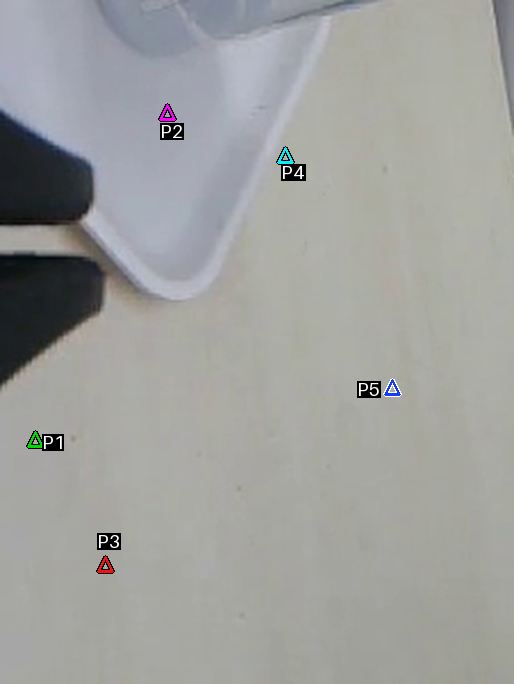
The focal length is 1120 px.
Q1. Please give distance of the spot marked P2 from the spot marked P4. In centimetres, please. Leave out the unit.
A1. 7.4

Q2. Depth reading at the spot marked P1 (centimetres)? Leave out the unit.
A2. 34.8

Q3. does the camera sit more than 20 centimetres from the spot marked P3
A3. Yes

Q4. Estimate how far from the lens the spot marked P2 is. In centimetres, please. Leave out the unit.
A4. 40.7

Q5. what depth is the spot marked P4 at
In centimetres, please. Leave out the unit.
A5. 46.5

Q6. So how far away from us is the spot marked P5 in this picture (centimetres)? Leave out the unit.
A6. 52.9

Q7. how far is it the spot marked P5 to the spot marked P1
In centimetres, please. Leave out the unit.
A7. 22.3

